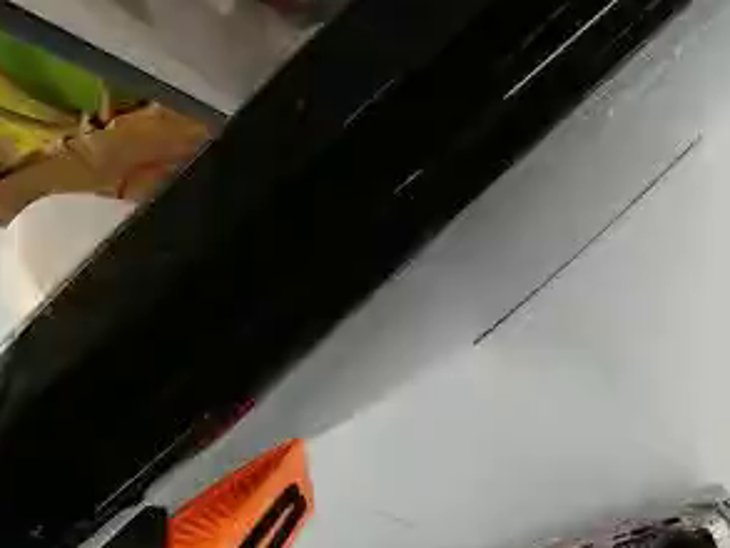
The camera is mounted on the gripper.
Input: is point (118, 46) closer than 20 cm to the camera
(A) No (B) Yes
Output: A
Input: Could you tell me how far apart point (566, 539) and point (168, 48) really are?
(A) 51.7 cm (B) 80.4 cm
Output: B
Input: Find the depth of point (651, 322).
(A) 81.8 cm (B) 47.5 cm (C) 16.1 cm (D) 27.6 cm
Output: A
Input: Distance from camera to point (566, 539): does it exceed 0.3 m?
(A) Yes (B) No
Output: A
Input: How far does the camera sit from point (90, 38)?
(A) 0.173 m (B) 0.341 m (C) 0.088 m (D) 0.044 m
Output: B
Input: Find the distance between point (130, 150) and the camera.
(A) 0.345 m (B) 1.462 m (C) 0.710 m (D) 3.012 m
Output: C
